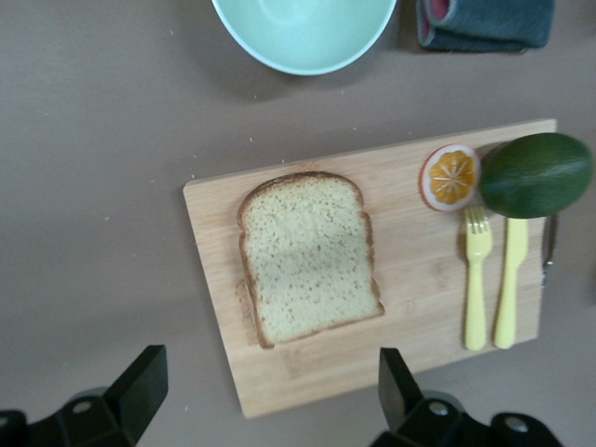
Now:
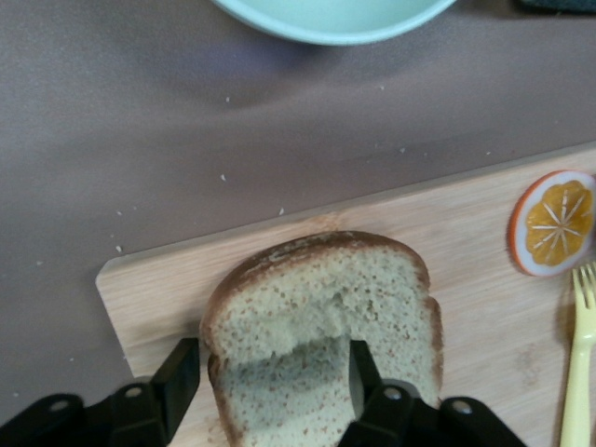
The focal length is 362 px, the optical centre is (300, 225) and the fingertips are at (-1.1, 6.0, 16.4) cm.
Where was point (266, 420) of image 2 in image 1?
[269, 275]
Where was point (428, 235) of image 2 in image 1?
[368, 178]
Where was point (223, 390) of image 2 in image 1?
[246, 252]
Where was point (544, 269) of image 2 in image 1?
[444, 206]
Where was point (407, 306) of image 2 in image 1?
[350, 215]
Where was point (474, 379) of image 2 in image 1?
[402, 277]
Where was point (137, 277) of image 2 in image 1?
[204, 189]
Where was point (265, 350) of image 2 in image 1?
[269, 231]
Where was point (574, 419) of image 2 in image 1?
[473, 314]
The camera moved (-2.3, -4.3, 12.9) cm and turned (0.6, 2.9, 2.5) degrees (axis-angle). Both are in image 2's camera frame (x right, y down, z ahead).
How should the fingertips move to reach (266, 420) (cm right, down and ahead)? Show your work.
Same point in image 1: (269, 275)
Lens distortion: small
Without the rotation = (269, 275) rotated by (-0.6, -2.9, -2.5) degrees = (253, 281)
Disparity in y = 281 - 420 = -139 px
Pixels from centre = 281 - 225 = 56 px
Depth = (focal length × move down - pixels from centre × move ahead) / disparity = (362 × (-4.3) - 56 × 12.9) / (-139) = (-1556.6 - 722.4) / (-139) = -2279 / (-139) = 16.4 cm
Right of the camera = (x - centre x) × depth / focal length = (266 - 300) × 16.4 / 362 = -1.5 cm
Down from the camera = (y - centre y) × depth / focal length = (420 - 225) × 16.4 / 362 = 8.8 cm
From the fingertips = (right, down, depth) - fingertips = (-1.5, 8.8, 16.4) - (-1.1, 6.0, 16.4) = (-0.4, 2.8, 0.0) cm
Between the fingers? no
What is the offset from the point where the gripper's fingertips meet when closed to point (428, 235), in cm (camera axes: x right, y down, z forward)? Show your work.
Same point in image 1: (368, 178)
Lens distortion: small
Without the rotation = (368, 178) rotated by (-0.6, -2.9, -2.5) degrees = (347, 180)
Disparity in x = 347 - 428 = -81 px
Pixels from centre = 347 - 300 = 47 px
Depth = (focal length × move right - pixels from centre × move ahead) / disparity = (362 × (-2.3) - 47 × 12.9) / (-81) = (-832.6 - 606.3) / (-81) = -1438.9 / (-81) = 17.8 cm
Right of the camera = (x - centre x) × depth / focal length = (428 - 300) × 17.8 / 362 = 6.3 cm
Down from the camera = (y - centre y) × depth / focal length = (235 - 225) × 17.8 / 362 = 0.5 cm
From the fingertips = (right, down, depth) - fingertips = (6.3, 0.5, 17.8) - (-1.1, 6.0, 16.4) = (7.4, -5.5, 1.4) cm
Between the fingers? no
